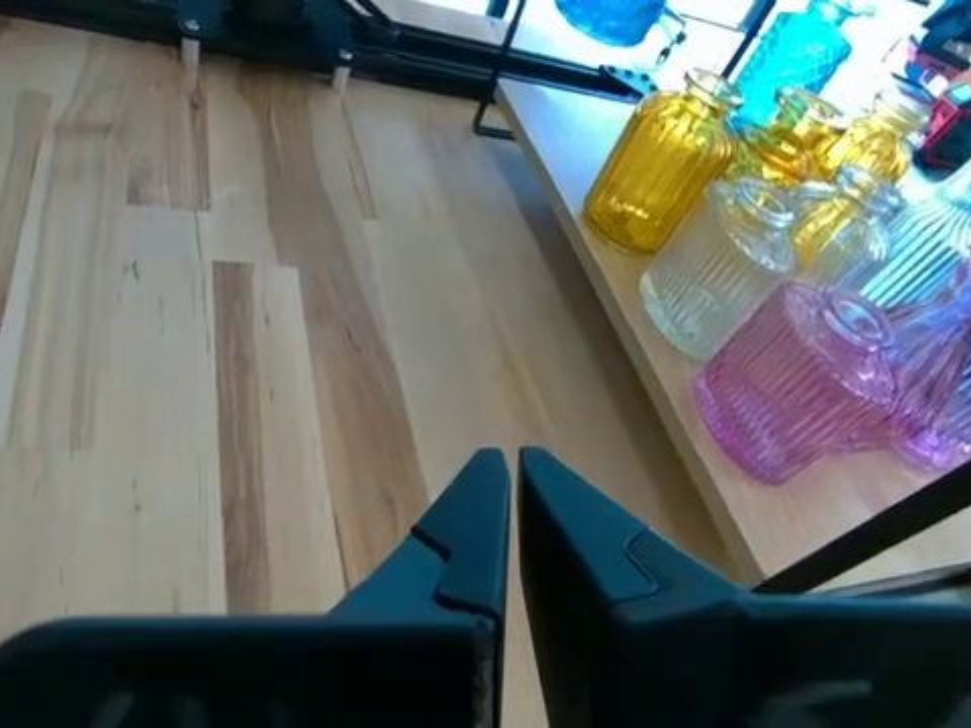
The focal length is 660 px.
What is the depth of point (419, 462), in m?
0.305
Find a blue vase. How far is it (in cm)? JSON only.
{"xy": [804, 49], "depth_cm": 43.3}
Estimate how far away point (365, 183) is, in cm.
43.3
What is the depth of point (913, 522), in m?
0.211
